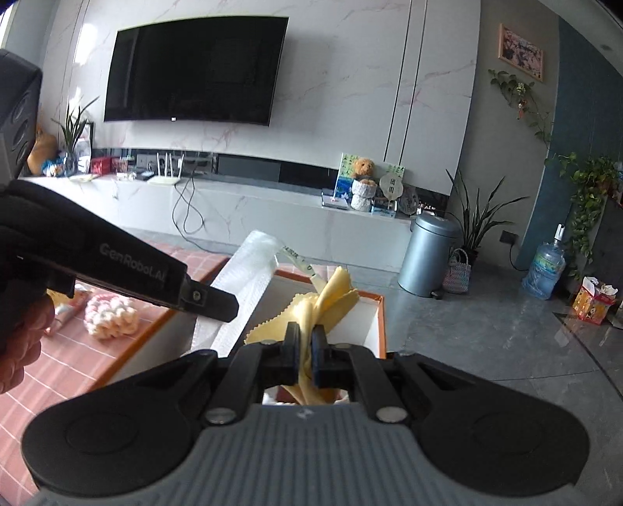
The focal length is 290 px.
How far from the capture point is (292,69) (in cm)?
138.9

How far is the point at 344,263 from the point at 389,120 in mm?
874

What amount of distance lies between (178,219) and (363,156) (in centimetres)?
112.7

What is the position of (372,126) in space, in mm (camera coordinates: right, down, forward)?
(370, -779, 1514)

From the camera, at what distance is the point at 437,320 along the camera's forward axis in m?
1.25

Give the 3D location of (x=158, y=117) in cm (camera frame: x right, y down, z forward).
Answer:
(-90.0, -87.8, 143.3)

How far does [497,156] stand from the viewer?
1504 millimetres

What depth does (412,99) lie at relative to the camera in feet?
4.64

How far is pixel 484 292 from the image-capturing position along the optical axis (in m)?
1.57

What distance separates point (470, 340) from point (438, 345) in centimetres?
19.6

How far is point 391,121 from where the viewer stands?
149.0cm

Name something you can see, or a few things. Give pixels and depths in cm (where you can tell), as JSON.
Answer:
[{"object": "yellow cloth", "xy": [331, 302], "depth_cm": 15.0}, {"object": "orange box", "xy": [384, 327]}, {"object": "foam sleeve", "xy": [245, 288], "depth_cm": 19.0}]

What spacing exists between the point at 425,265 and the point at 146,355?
1365mm

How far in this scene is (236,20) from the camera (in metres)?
1.16

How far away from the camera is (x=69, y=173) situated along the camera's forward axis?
59.21 inches

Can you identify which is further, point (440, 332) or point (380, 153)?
point (380, 153)

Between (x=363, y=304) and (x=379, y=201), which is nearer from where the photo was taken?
(x=363, y=304)

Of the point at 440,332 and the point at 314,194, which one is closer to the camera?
the point at 440,332
